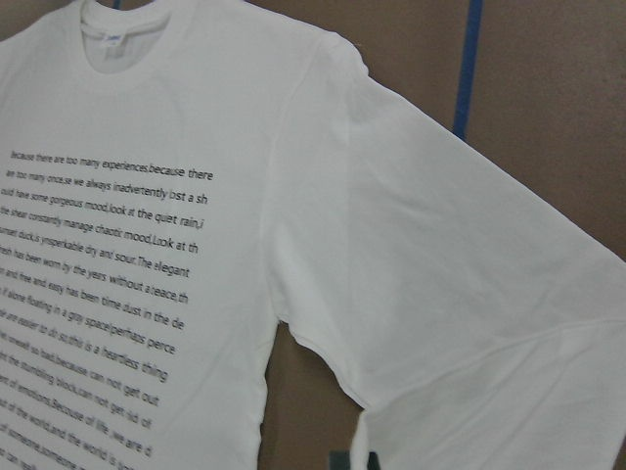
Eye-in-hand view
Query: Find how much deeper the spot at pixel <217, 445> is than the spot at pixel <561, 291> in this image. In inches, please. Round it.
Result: 3 inches
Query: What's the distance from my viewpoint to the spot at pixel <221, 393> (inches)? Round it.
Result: 15 inches
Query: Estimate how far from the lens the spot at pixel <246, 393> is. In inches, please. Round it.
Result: 14 inches
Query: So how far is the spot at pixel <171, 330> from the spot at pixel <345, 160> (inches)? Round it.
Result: 9 inches
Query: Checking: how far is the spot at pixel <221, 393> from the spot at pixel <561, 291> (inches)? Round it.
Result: 11 inches
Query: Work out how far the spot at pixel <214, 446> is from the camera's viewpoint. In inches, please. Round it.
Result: 15 inches
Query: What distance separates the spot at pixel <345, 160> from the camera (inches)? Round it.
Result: 14 inches
